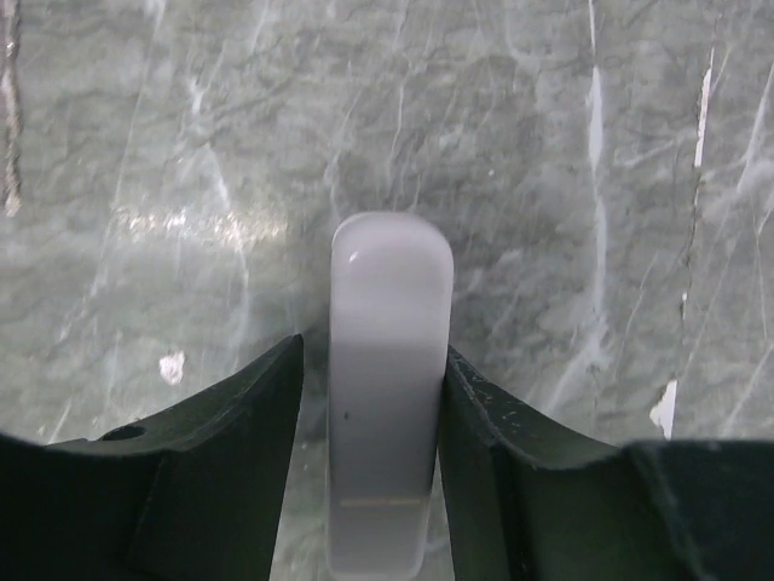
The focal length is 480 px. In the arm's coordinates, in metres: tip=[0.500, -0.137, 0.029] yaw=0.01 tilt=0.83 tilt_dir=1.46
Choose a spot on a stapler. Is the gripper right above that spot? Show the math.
Stapler: pixel (387, 363)
Where the gripper would land: (366, 349)
Offset right in the image ≈ 0.001 m
Offset up in the image ≈ 0.003 m
Image right, in the arm's axes = (cos(yaw), sin(yaw)) = (cos(0.01), sin(0.01)) = (1.000, 0.010)
Image up, in the arm's axes = (-sin(yaw), cos(yaw)) = (-0.010, 1.000)
Move = offset right * image right + offset up * image up = 0.001 * (1.000, 0.010) + 0.003 * (-0.010, 1.000) = (0.001, 0.003) m
Goal = tip + move = (0.500, -0.137) + (0.001, 0.003) = (0.501, -0.134) m
Length of the move = sqrt(0.001^2 + 0.003^2) = 0.003 m
Lined up (within 0.02 m)? 0.003 < 0.02, so yes
